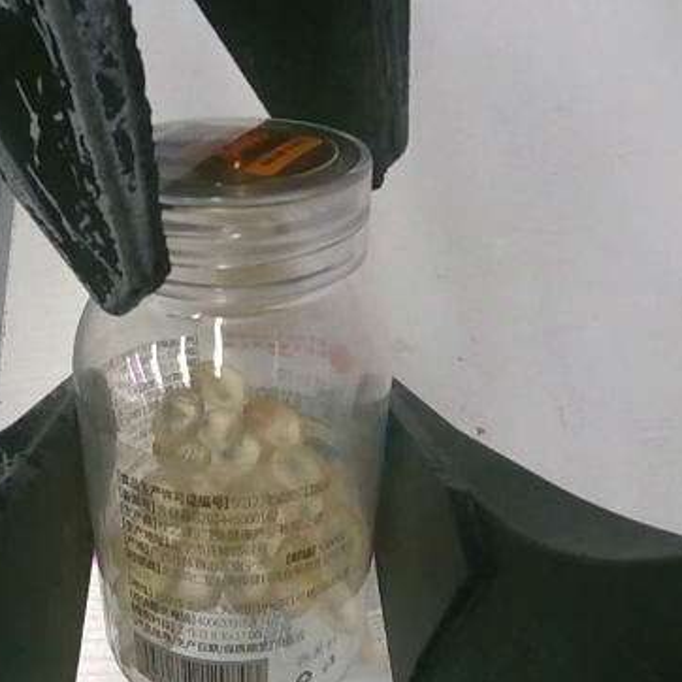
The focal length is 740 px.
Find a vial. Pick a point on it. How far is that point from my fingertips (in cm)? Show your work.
Where the fingertips would meet: at (237, 388), depth ≈ 14.9 cm
Vial: at (232, 598), depth ≈ 11.0 cm
Forward = object depth - fingertip depth = 11.0 - 14.9 = -3.9 cm
Right of the fingertips ≈ 0.0 cm
Down from the fingertips ≈ 2.7 cm
Straight-line distance = √(forward² + right² + down²) = √((-3.9)² + 0.0² + 2.7²) = 4.7 cm
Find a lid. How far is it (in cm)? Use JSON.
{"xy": [272, 155], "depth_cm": 9.9}
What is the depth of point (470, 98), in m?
0.404
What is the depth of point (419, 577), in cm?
10.1
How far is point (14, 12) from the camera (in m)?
0.075
